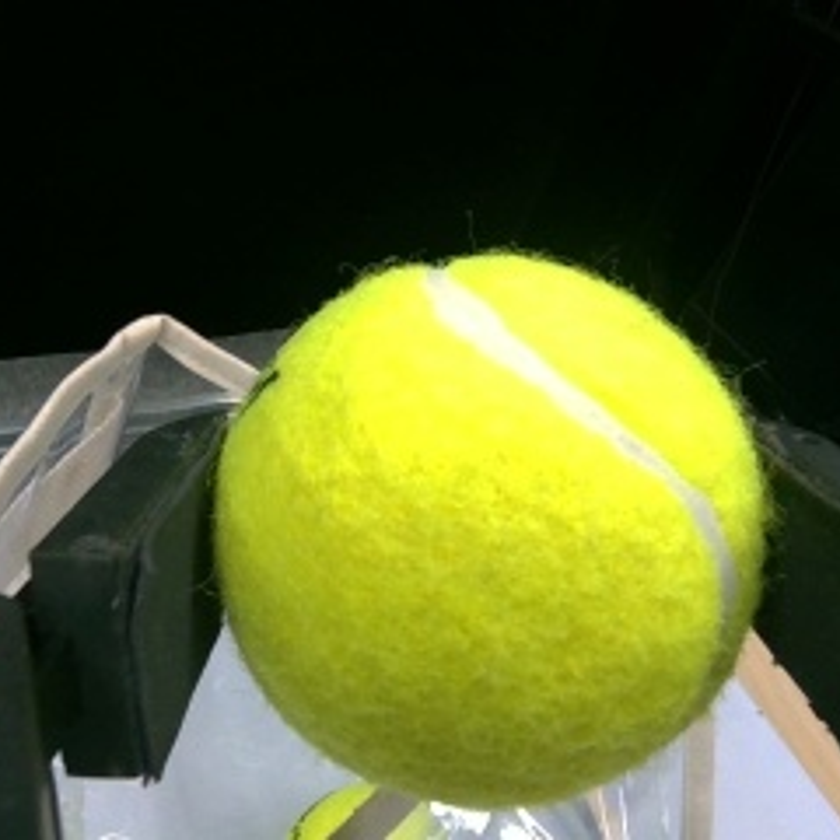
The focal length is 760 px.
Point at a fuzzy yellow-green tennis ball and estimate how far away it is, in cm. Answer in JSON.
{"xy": [491, 502], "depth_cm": 6.8}
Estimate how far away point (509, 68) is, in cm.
123.1
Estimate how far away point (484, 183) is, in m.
1.385
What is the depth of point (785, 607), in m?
0.084
